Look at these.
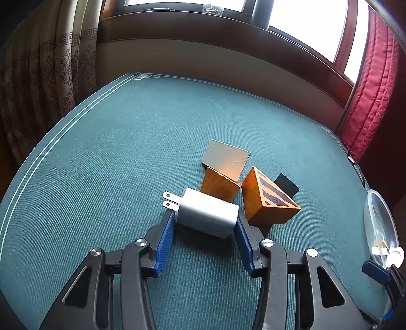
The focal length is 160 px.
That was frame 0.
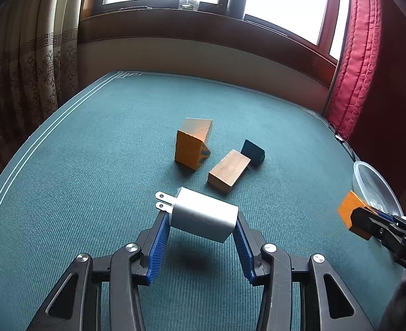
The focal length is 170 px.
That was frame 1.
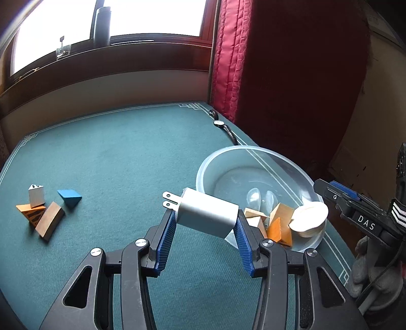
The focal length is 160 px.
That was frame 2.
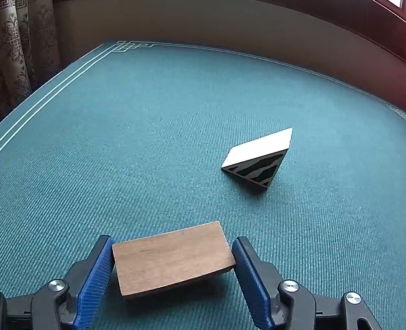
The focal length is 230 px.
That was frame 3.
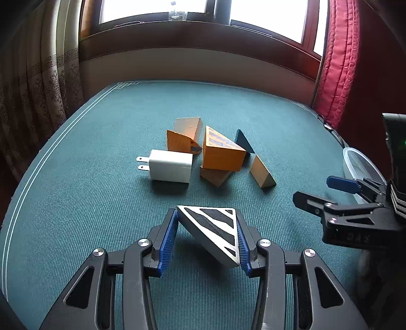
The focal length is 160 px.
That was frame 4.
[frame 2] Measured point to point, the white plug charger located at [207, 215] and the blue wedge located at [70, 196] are 209 millimeters apart.
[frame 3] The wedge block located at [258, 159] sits 165 millimeters from the camera.
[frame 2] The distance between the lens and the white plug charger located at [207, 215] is 105 millimeters.
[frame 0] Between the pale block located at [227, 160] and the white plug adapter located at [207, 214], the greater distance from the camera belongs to the pale block.
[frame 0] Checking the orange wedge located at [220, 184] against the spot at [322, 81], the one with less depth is the orange wedge located at [220, 184].
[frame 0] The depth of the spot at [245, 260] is 76 millimeters.
